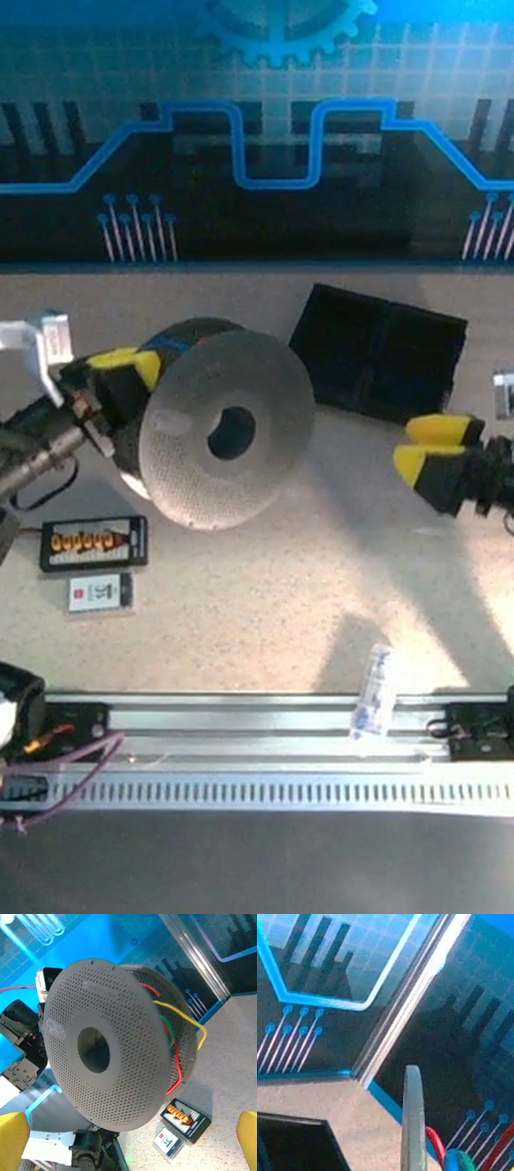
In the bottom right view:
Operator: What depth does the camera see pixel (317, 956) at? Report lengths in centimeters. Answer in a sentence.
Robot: Along the camera's viewing axis, pixel (317, 956) is 77.5 cm out.
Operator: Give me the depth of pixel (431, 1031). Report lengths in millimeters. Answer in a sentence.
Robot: Relative to the camera, pixel (431, 1031) sits at a depth of 963 mm.
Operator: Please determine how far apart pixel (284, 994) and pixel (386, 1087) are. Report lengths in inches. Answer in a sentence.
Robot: Pixel (386, 1087) lies at a distance from pixel (284, 994) of about 13.7 in.
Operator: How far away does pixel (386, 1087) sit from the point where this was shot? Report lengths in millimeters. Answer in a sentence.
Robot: Pixel (386, 1087) appears at a camera distance of 1027 mm.
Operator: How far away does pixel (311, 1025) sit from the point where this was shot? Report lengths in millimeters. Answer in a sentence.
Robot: The camera is separated from pixel (311, 1025) by 867 mm.
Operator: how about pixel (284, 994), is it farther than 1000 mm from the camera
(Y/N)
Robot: N
